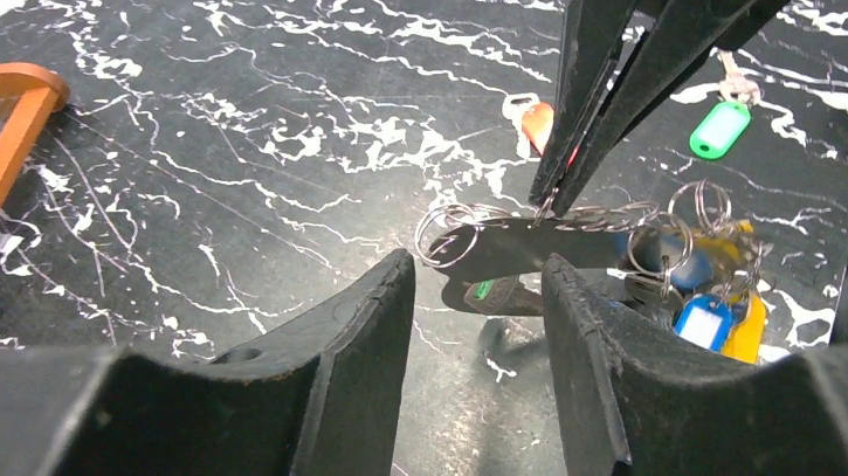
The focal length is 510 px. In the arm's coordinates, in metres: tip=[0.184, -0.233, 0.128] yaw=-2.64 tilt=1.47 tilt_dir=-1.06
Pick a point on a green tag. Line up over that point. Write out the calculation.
Green tag: pixel (722, 125)
Spot straight below the gripper: (501, 370)
Gap right in the picture ≈ 0.140 m
Gap up in the picture ≈ 0.142 m
Picture right, in the arm's axes = (cos(yaw), sin(yaw)) = (cos(-2.64), sin(-2.64)) = (-0.877, -0.481)
Picture up, in the arm's axes = (-sin(yaw), cos(yaw)) = (0.481, -0.877)
Move = gap right * picture right + gap up * picture up = 0.140 * (-0.877, -0.481) + 0.142 * (0.481, -0.877) = (-0.054, -0.192) m
Target = tip + move = (0.184, -0.233) + (-0.054, -0.192) = (0.130, -0.425) m
Distance to move = sqrt((-0.054)^2 + (-0.192)^2) = 0.199 m
Already lined up (within 0.02 m)? 0.199 >= 0.02, so no
